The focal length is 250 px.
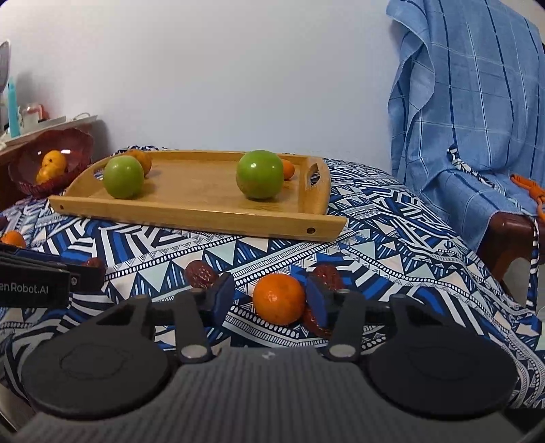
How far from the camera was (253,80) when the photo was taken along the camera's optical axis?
63.1 cm

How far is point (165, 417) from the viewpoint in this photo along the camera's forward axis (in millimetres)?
34

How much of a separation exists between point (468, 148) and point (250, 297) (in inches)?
25.60

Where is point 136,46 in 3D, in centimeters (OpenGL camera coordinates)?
(-42.0, 53.9, -58.2)

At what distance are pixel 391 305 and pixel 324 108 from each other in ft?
2.20

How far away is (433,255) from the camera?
0.24m

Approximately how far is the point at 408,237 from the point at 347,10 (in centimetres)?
64.8

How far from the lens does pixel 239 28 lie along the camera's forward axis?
0.56 meters

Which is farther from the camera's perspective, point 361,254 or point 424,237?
point 424,237

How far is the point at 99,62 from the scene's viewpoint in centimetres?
59.9

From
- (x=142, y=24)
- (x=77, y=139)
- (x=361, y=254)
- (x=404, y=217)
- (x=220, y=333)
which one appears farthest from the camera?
(x=142, y=24)

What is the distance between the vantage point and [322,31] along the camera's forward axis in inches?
21.65

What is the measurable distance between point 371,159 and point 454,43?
17.78 inches

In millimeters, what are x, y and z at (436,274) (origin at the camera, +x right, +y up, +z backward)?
(152, -53, -193)

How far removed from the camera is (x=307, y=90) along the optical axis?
63.4 centimetres

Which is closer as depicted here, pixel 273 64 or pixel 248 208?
pixel 248 208

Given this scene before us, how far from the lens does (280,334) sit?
153mm

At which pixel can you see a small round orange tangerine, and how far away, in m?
(278, 298), 0.146 m
